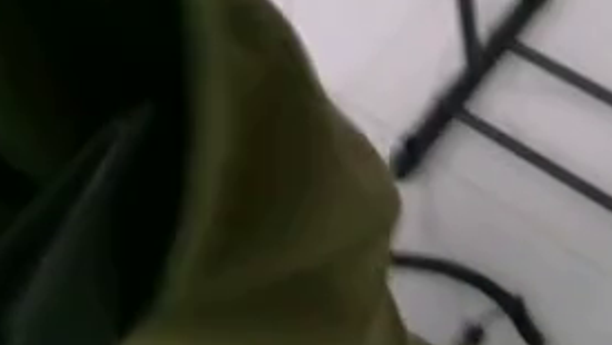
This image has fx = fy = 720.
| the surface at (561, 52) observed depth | 1.075 m |
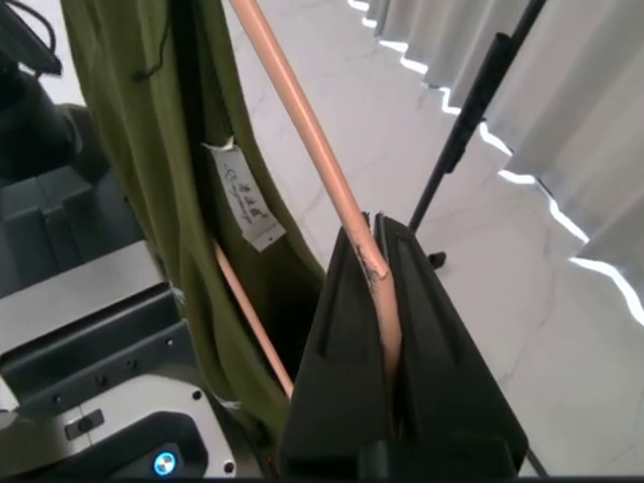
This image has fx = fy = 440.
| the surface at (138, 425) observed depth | 0.341 m |
